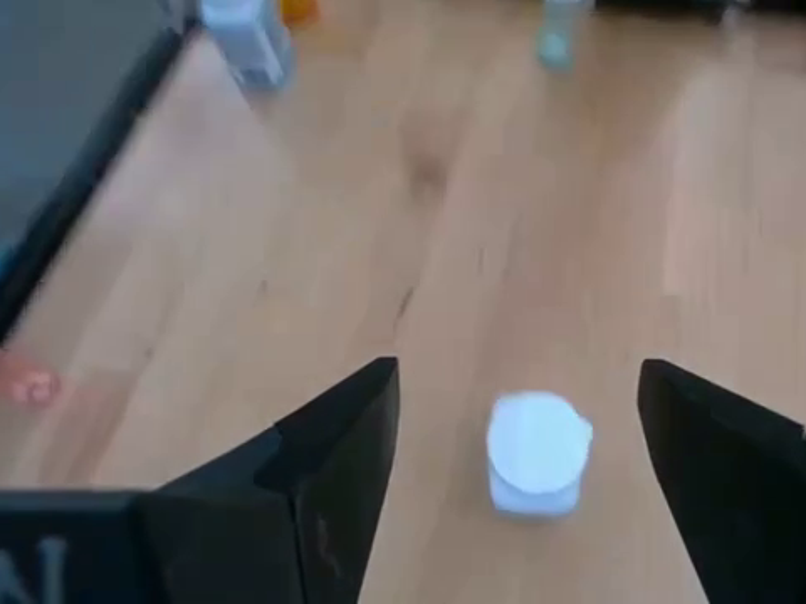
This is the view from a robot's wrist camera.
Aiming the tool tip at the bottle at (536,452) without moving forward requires 2 centimetres right and 7 centimetres down.
